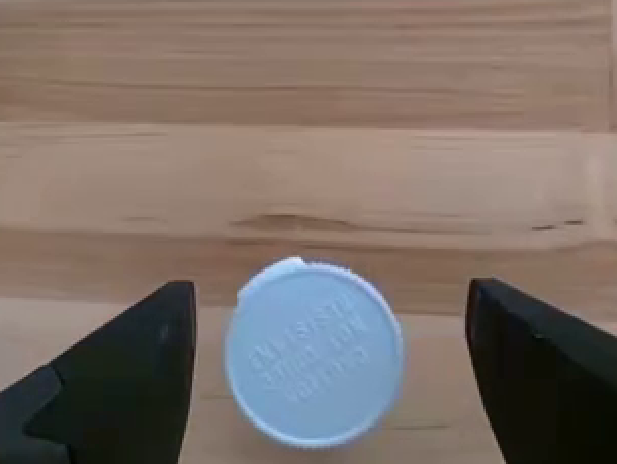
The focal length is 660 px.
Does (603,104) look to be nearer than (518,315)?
No

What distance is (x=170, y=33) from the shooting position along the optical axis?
0.531 feet

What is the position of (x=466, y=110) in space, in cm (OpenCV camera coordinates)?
(3.8, -3.0, 16.1)

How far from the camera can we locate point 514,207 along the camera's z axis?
6.31 inches

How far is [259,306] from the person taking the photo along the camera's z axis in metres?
0.096

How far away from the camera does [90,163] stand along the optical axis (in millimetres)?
161

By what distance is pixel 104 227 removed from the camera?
161 mm

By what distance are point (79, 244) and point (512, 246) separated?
10.6 centimetres

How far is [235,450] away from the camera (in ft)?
0.520

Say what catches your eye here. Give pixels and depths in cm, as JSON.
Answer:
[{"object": "medicine bottle", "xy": [314, 349], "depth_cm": 9.6}]

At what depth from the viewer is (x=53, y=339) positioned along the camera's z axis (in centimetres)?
16.0

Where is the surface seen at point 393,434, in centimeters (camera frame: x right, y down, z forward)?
(2.0, 4.7, 15.9)

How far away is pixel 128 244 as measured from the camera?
0.160m

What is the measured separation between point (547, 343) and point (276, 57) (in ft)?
0.344

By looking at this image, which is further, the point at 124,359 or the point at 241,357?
the point at 241,357

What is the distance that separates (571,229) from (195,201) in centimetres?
9.1

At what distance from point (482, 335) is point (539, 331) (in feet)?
0.052

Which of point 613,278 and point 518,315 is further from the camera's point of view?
point 613,278
